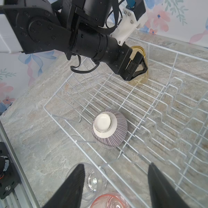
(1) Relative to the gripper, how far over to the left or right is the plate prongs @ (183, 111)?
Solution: 20.5 cm to the right
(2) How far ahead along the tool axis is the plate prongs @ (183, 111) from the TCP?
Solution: 23.7 cm
